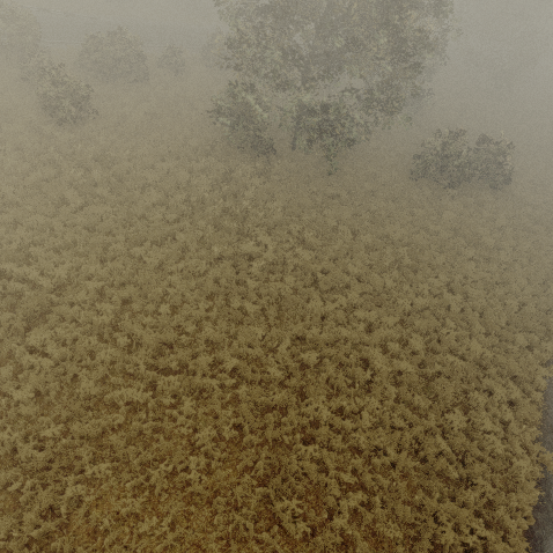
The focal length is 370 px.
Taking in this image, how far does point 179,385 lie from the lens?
1147 cm

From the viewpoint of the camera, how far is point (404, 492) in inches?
405

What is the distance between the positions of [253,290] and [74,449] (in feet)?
24.9

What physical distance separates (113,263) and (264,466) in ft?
28.7

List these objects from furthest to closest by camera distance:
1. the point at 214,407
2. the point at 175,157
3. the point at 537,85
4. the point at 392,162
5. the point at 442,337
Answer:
the point at 537,85 > the point at 392,162 > the point at 175,157 > the point at 442,337 > the point at 214,407

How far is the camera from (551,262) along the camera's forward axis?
1995cm

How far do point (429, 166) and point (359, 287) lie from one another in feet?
41.4

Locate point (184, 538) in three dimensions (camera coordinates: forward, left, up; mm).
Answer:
(8784, 2153, -6174)

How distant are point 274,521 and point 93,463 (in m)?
4.85

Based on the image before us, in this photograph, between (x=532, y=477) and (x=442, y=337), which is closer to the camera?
(x=532, y=477)

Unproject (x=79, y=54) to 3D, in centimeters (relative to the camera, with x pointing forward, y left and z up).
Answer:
(2582, 1350, 1520)

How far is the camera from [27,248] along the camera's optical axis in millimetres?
14268

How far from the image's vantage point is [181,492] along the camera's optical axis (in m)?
9.45

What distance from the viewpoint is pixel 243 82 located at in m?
19.1

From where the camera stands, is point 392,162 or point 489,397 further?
point 392,162

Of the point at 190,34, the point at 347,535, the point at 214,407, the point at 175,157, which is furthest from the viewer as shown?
the point at 190,34

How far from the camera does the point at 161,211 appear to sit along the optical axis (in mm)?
16990

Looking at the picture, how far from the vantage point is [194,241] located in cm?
1583

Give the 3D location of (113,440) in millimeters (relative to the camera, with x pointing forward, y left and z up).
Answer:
(9744, 4208, -4256)

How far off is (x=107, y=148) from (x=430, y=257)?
1786 cm

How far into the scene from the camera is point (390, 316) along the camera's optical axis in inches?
590

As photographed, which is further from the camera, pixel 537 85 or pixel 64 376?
pixel 537 85
